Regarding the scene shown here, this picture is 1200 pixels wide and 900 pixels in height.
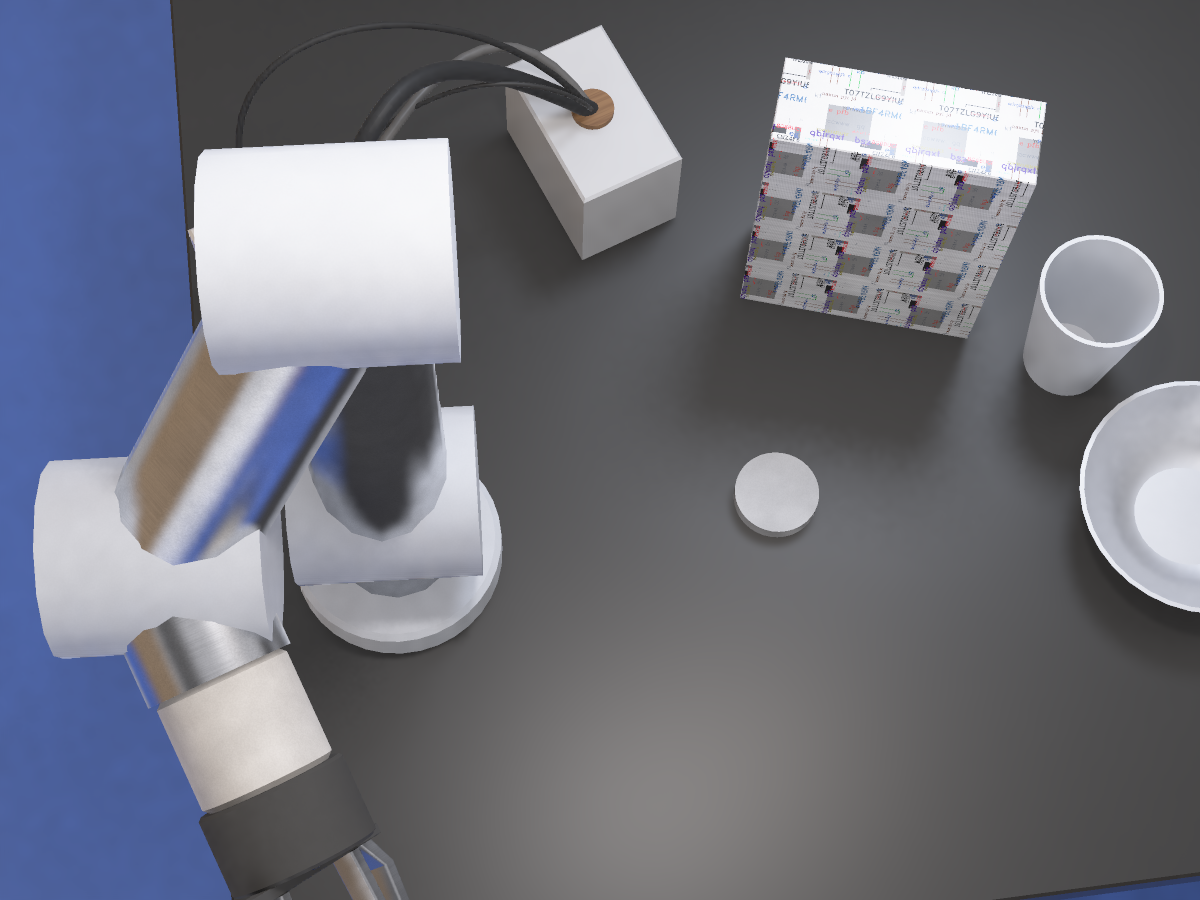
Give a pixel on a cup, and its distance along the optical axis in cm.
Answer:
[1093, 308], 140.6 cm

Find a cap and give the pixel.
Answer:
[776, 494]

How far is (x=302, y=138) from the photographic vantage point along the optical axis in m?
1.48

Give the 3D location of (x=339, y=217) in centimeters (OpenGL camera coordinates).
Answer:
(-11.4, 10.2, -90.8)

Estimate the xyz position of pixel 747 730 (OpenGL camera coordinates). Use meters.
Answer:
(0.095, -0.180, -1.326)

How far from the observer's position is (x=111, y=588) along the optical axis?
1.03 metres

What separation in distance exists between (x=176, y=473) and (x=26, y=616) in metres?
1.23

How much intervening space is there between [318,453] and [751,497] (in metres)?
0.37

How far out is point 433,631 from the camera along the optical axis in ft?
4.30

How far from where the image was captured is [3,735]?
6.902 ft

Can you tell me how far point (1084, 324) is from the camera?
142.5 cm

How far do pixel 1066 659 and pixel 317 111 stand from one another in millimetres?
648

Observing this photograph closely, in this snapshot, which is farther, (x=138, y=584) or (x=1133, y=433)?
(x=1133, y=433)

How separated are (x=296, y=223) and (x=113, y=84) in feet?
5.15

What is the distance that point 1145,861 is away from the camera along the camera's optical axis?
1301mm

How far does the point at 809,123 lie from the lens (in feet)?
4.05

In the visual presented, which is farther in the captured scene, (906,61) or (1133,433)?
(906,61)

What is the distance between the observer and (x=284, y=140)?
1.48 m

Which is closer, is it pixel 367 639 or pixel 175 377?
pixel 175 377
